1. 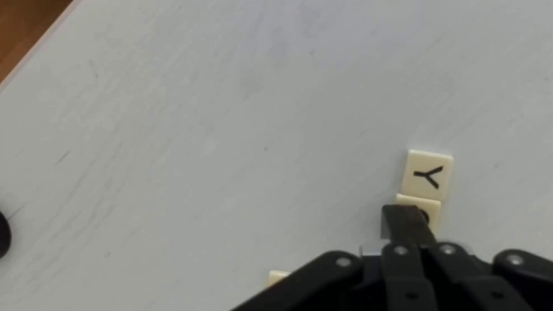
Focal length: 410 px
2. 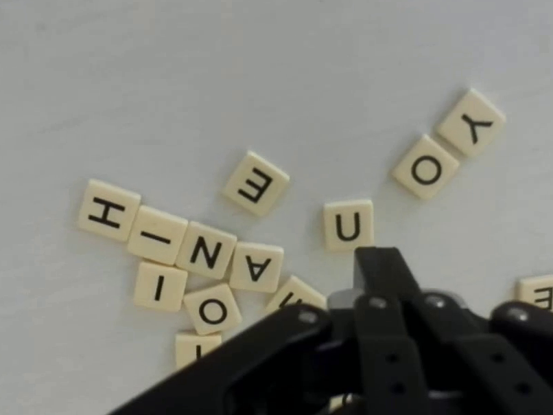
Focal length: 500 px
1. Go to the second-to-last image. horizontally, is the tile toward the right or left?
right
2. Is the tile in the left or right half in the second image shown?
left
